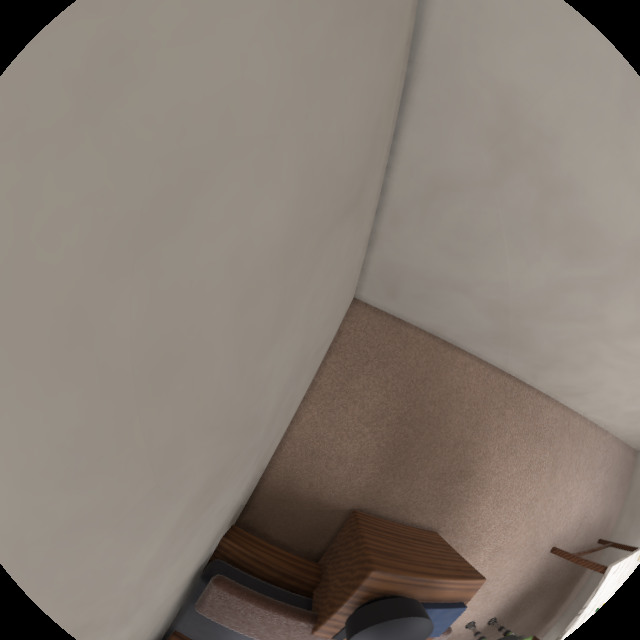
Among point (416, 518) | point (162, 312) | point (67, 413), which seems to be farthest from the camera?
point (416, 518)

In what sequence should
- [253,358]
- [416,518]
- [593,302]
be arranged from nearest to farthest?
[253,358]
[593,302]
[416,518]

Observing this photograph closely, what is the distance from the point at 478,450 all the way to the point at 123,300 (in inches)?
67.95

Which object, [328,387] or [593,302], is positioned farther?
[328,387]

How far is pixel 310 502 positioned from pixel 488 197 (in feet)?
5.150

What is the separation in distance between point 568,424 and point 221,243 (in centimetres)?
251.8

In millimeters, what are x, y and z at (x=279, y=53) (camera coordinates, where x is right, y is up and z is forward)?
(-27, 177, 88)

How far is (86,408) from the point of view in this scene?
86 mm

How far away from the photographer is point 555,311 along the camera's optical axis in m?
0.663

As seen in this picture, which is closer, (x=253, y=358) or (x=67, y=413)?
(x=67, y=413)

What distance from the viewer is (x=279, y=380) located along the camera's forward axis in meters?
0.540

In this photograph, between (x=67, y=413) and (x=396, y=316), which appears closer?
(x=67, y=413)

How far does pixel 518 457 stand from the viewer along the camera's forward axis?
3.563 ft

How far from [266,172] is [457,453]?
5.268ft

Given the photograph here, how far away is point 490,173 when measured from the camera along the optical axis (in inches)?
17.56

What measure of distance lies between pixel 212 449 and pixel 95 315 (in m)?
0.300

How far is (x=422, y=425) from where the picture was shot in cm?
122.0

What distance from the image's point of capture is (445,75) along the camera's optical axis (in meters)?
0.283

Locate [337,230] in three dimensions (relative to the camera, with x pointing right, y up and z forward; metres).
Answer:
(0.033, 0.171, 0.440)

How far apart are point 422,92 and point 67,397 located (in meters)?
0.738

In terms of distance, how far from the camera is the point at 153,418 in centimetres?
15.3

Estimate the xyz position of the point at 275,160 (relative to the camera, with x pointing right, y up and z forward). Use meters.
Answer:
(-0.036, 0.129, 0.164)

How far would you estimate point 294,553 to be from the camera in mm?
951
